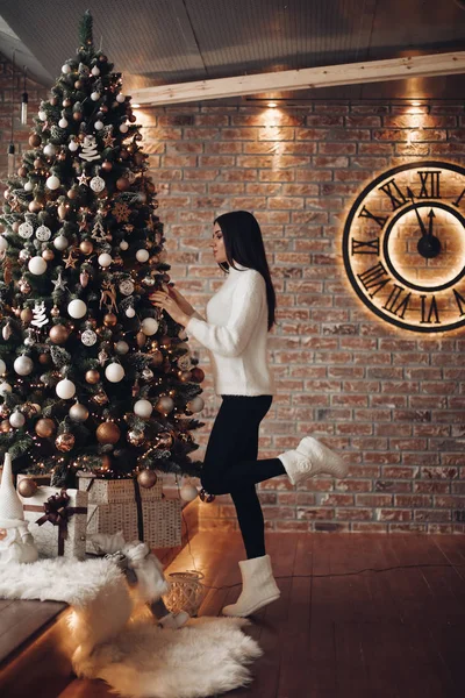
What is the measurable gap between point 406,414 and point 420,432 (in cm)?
13

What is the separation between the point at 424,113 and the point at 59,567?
3.39m

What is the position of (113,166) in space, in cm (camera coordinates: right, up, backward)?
(-43, 65, -291)

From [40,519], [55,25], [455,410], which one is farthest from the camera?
[455,410]

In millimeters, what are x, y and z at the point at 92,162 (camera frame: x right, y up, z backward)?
(-499, 665, -2900)

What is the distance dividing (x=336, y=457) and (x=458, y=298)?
2024mm

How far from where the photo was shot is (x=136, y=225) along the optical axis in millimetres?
3004

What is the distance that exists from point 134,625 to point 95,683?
1.33ft

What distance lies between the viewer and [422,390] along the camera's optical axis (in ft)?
15.3

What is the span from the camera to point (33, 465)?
2816 mm

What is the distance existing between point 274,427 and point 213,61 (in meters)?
2.01

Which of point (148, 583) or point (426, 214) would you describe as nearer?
point (148, 583)

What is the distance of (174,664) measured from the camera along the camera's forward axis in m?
2.36

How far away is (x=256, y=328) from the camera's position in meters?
2.98

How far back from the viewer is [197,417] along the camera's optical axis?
15.6ft

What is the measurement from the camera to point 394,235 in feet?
15.3

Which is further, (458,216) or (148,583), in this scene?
(458,216)

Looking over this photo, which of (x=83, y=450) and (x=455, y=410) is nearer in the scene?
(x=83, y=450)

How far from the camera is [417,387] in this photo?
15.3 feet

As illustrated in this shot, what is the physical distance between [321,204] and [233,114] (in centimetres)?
74

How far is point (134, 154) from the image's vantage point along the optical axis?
9.85 feet

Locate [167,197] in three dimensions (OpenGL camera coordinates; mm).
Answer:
(-379, 890, -4777)

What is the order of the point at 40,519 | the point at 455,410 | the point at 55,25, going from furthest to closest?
the point at 455,410, the point at 55,25, the point at 40,519
